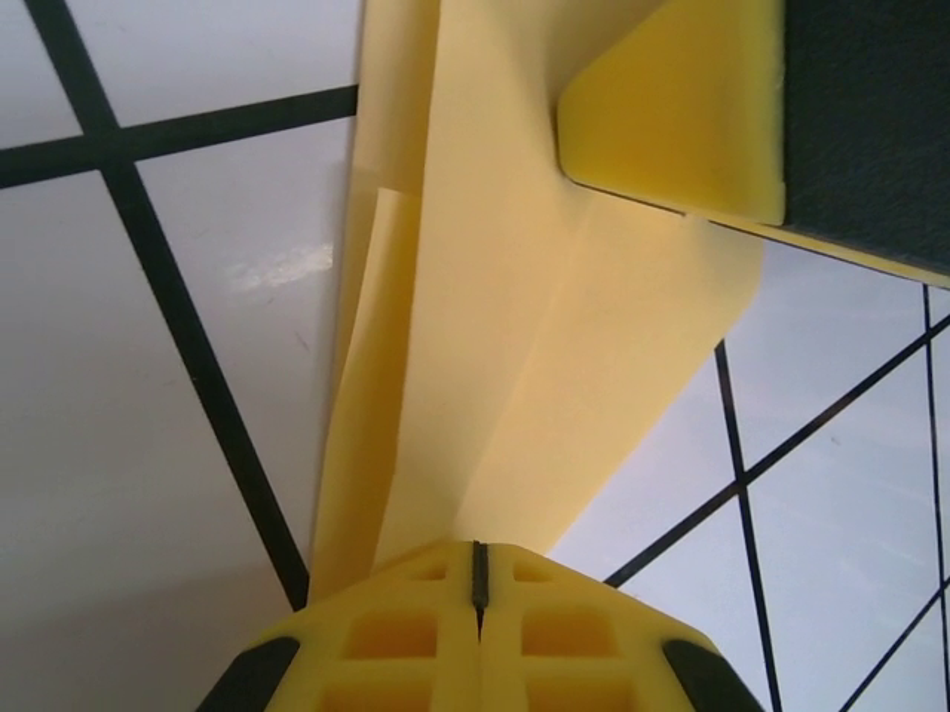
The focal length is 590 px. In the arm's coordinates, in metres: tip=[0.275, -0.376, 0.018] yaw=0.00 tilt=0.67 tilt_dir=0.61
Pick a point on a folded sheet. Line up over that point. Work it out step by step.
Folded sheet: pixel (520, 297)
Going straight down, the gripper lands at: (455, 555)
Gap right in the image ≈ 0.011 m
Gap up in the image ≈ 0.044 m
Image right, in the arm's axes = (cos(yaw), sin(yaw)) = (cos(0.00), sin(0.00)) = (1.000, 0.000)
Image up, in the arm's axes = (-sin(yaw), cos(yaw)) = (0.000, 1.000)
Move = gap right × image right + gap up × image up = 0.011 × (1.000, 0.000) + 0.044 × (0.000, 1.000) = (0.011, 0.044) m
Target = tip + move = (0.275, -0.376) + (0.011, 0.044) = (0.286, -0.332) m
Distance to move = √(0.011² + 0.044²) = 0.045 m
Already lined up (within 0.02 m)? 0.045 ≥ 0.02, so no
